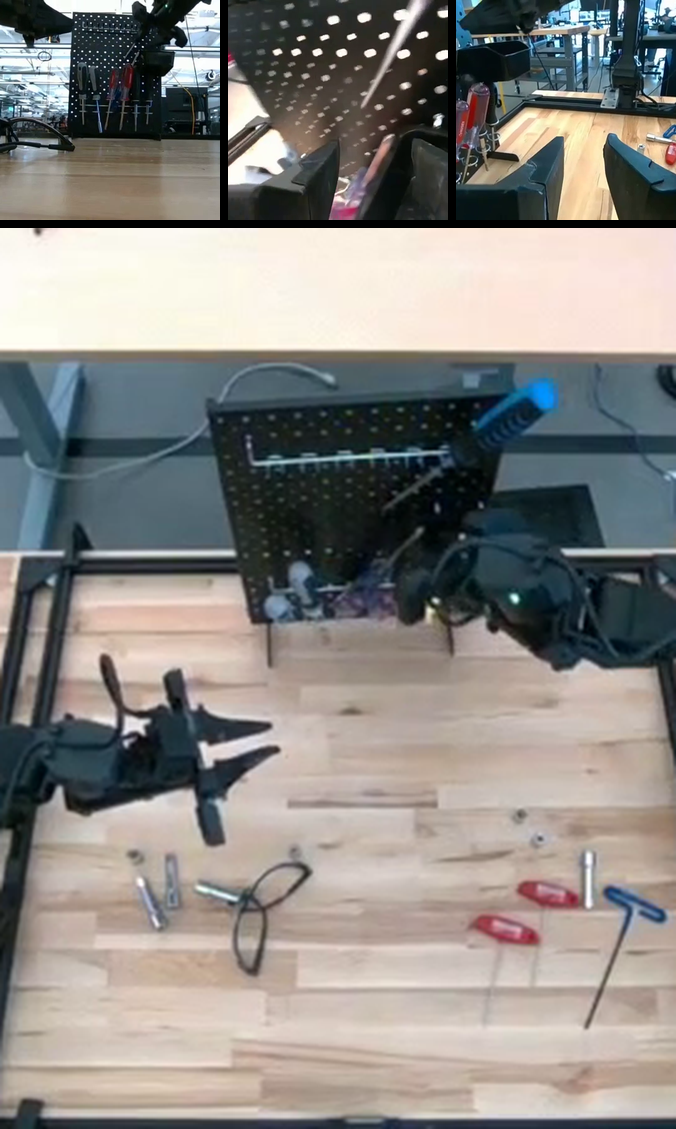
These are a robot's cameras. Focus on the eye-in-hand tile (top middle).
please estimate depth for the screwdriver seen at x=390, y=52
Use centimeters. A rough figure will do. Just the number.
13
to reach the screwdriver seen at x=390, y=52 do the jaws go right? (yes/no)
Yes.
